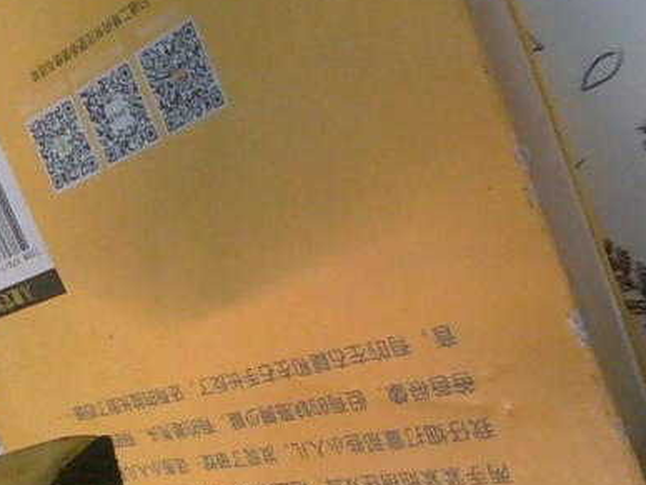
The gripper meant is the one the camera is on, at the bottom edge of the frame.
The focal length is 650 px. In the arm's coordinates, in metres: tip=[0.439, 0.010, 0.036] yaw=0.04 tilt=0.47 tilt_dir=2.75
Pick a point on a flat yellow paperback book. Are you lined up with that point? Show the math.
Flat yellow paperback book: pixel (315, 232)
Where the gripper would land: (408, 443)
Gap right in the image ≈ -0.014 m
Gap up in the image ≈ 0.032 m
Image right, in the arm's axes = (cos(yaw), sin(yaw)) = (cos(0.04), sin(0.04)) = (0.999, 0.040)
Image up, in the arm's axes = (-sin(yaw), cos(yaw)) = (-0.040, 0.999)
Move = gap right · image right + gap up · image up = -0.014 · (0.999, 0.040) + 0.032 · (-0.040, 0.999) = (-0.015, 0.031) m
Goal = tip + move = (0.439, 0.010) + (-0.015, 0.031) = (0.424, 0.041) m
Length of the move = √((-0.015)² + 0.031²) = 0.034 m
Lined up (within 0.02 m)? 0.034 ≥ 0.02, so no
